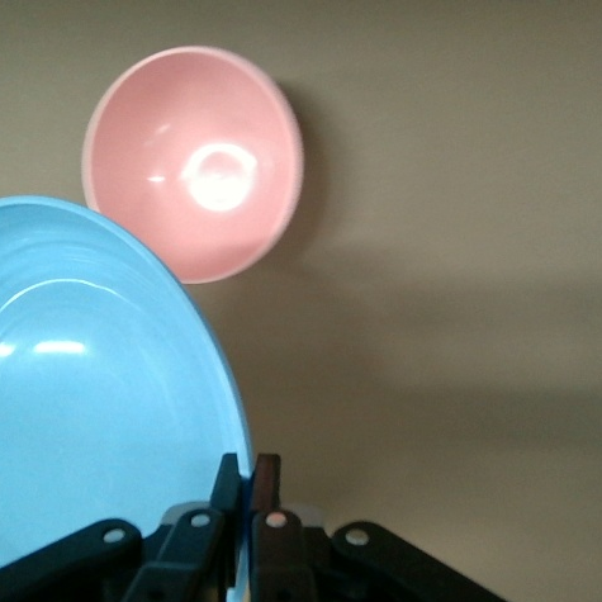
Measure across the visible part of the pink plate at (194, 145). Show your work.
Real size ~ 13.7 cm
Opposite edges: (110, 86), (285, 227)
Size in the image = sqrt((285 - 110)**2 + (227 - 86)**2) = 225 px
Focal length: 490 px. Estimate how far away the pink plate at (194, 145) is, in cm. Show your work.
Depth = focal length * real size / size in the image = 490 * 13.7 / 225 = 29.8 cm
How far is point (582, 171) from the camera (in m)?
0.287
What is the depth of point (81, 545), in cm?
10.6
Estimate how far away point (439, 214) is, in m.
0.309
